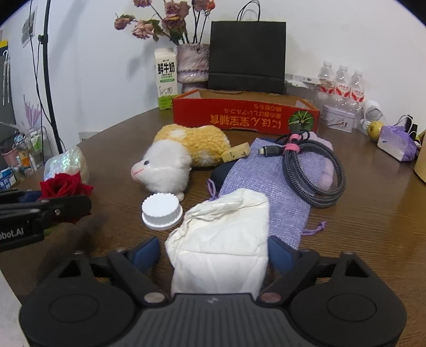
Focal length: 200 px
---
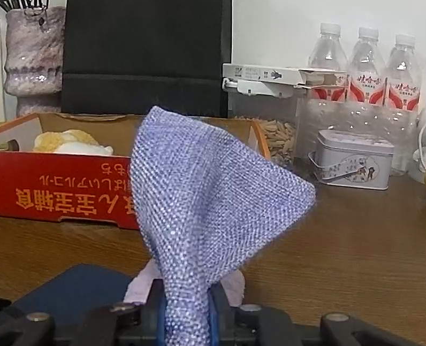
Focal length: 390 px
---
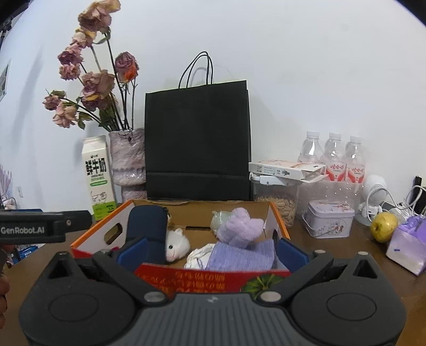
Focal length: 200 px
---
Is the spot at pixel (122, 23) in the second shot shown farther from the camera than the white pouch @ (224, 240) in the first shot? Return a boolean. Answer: true
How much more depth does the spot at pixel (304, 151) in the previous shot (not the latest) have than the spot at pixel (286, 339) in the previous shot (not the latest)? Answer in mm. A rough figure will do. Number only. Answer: 528
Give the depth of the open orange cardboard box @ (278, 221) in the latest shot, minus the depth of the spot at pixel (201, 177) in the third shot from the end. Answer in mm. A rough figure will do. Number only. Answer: 81
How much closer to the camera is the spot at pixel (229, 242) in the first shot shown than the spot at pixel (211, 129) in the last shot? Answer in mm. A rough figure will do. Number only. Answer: 259
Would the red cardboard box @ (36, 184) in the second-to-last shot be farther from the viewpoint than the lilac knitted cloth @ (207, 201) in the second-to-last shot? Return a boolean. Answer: true
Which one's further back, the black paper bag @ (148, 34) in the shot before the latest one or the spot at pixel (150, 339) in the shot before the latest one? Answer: black paper bag @ (148, 34) in the shot before the latest one
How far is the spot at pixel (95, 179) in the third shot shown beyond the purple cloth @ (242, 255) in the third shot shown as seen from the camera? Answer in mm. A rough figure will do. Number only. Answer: 178
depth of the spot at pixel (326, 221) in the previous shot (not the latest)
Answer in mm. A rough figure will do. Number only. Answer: 411
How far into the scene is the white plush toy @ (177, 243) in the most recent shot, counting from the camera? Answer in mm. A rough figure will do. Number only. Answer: 328
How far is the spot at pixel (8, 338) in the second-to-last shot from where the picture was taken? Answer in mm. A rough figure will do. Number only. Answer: 73
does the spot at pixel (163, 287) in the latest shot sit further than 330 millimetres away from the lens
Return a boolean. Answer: false
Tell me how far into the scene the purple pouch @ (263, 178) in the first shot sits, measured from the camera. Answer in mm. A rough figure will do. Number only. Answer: 203
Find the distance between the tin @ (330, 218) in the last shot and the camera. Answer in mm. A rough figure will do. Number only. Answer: 369
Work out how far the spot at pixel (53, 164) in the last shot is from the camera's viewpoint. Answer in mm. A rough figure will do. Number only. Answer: 743
